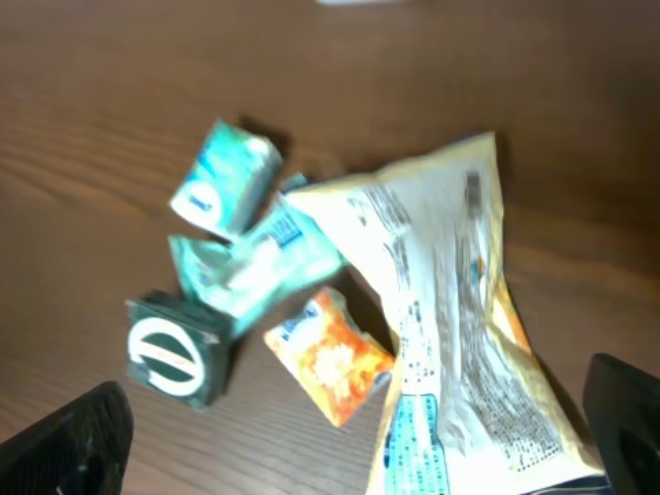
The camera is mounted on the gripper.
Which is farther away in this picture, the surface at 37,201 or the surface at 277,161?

surface at 37,201

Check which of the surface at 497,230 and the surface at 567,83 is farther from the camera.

surface at 567,83

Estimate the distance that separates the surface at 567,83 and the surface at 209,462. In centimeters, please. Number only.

35.4

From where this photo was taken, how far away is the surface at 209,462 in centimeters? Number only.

30.3

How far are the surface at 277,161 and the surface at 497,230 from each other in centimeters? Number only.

15.6

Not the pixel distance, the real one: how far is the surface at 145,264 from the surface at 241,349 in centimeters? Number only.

10.3

